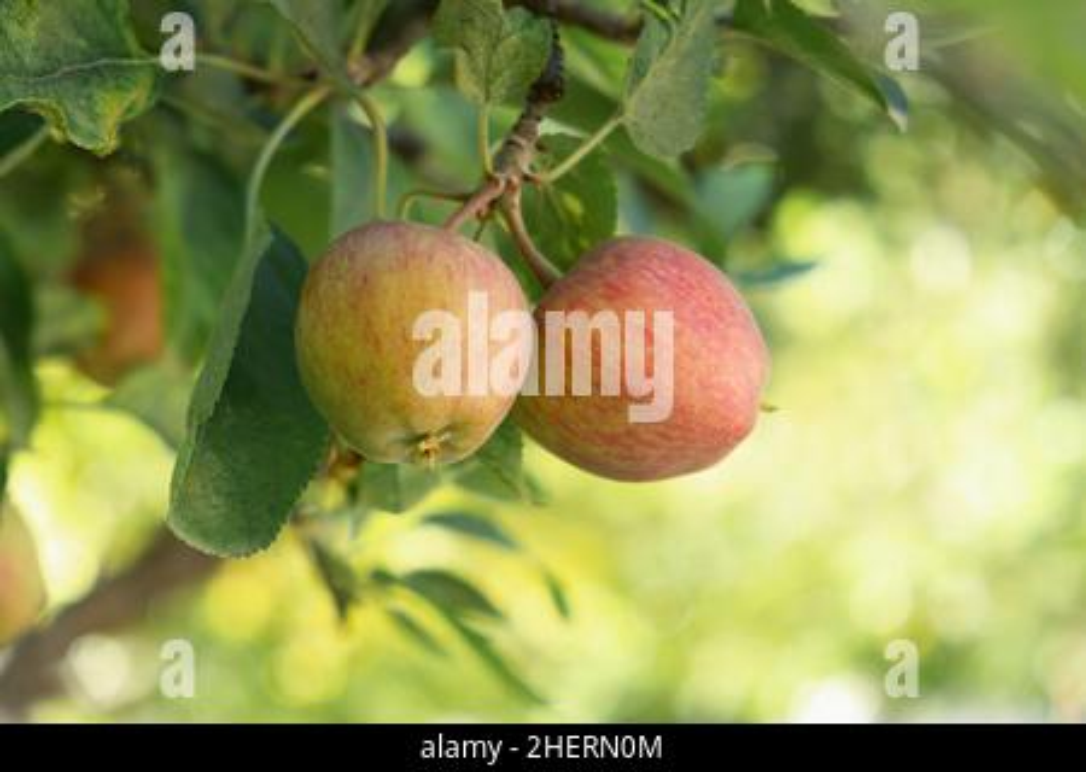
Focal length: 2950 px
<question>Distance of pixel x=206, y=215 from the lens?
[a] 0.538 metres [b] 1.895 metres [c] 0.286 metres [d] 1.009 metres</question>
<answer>d</answer>
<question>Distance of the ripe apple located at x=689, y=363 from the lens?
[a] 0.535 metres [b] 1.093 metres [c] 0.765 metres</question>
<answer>c</answer>
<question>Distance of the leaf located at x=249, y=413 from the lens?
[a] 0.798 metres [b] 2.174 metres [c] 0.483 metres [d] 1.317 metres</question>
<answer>a</answer>
